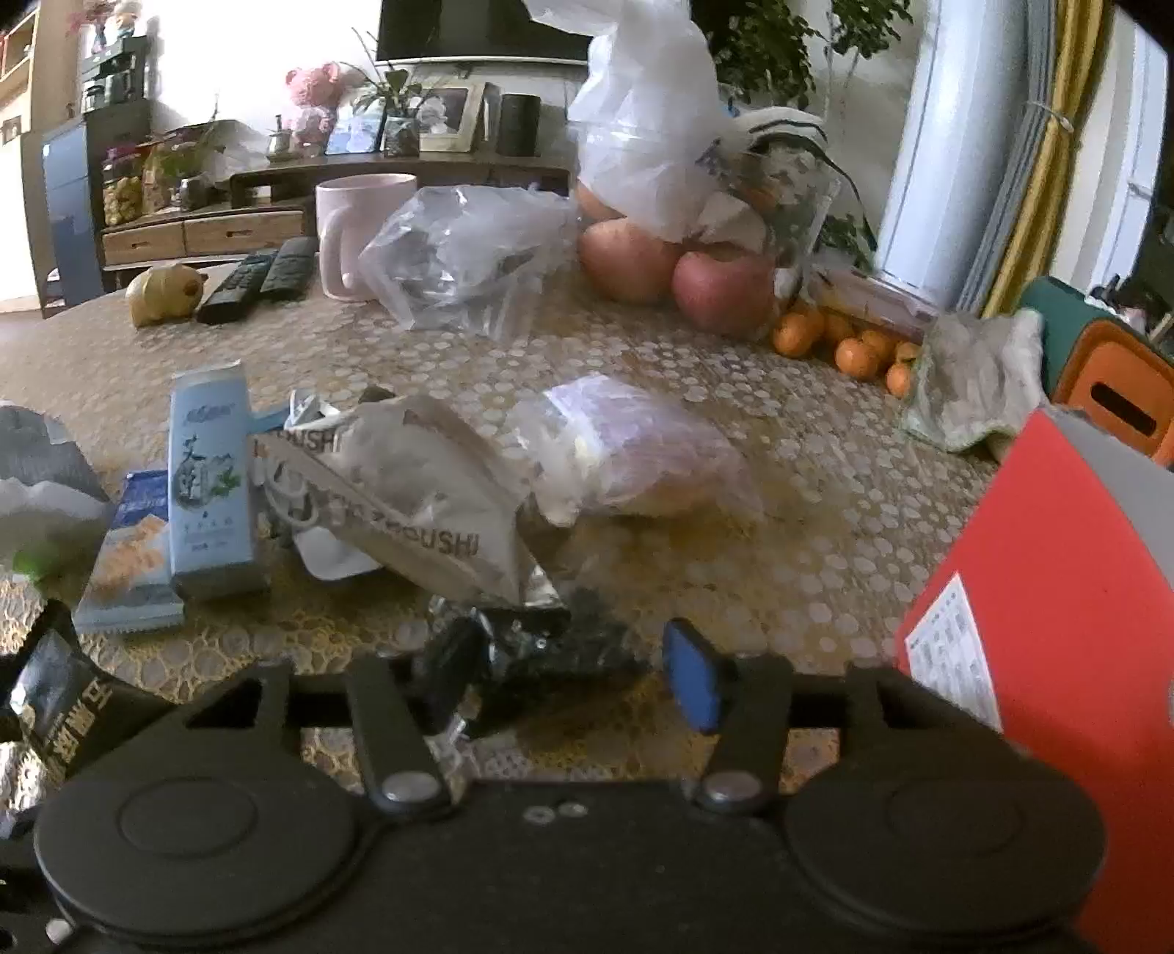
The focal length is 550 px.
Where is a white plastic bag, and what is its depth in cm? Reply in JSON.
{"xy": [609, 445], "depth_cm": 17.8}
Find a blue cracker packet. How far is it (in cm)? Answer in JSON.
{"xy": [128, 594], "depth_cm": 14.2}
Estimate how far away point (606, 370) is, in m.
0.327
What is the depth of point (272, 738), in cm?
6.0
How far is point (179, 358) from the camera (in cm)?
29.9
